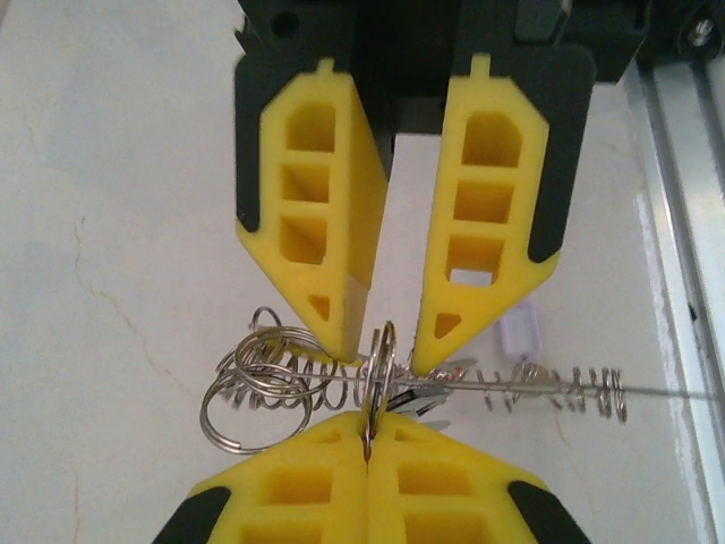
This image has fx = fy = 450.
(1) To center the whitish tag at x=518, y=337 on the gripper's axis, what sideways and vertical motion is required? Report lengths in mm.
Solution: 94 right, 85 down
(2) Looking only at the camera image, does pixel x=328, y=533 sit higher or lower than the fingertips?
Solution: lower
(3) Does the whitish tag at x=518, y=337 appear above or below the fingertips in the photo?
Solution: above
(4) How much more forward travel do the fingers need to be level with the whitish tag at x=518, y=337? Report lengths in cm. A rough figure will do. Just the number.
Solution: 16
